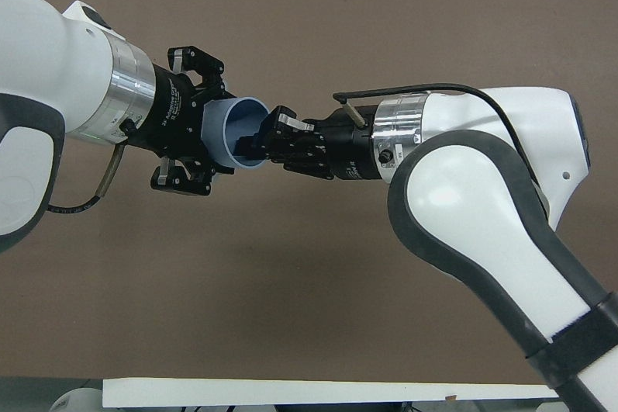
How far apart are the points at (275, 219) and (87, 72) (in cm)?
50.8
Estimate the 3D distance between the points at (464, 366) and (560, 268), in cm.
57.8
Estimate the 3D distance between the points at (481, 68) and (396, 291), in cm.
38.2
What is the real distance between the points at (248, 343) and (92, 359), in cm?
23.9
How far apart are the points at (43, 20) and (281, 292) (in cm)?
59.8
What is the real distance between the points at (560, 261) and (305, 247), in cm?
56.5
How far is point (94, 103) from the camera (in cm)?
38.0
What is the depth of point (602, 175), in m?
0.844
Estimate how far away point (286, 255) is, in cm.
83.8
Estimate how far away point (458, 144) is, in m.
0.357
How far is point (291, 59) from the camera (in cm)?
86.5
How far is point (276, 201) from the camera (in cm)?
84.2
